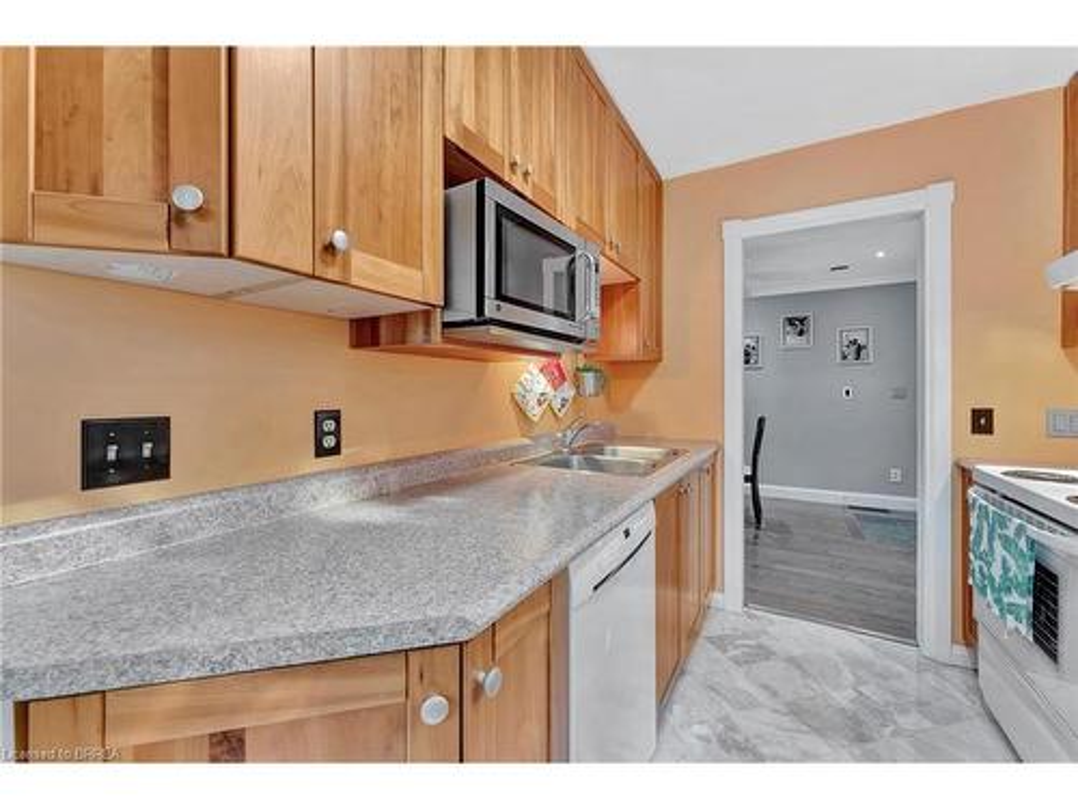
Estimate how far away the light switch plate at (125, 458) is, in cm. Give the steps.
Edges: (80, 453), (170, 453)
Real size ≈ 16.2 cm
Size in the image = 170 - 80 = 90 px
Focal length ≈ 460 px
Distance = focal length * real size / size in the image = 460 * 16.2 / 90 = 82.8 cm
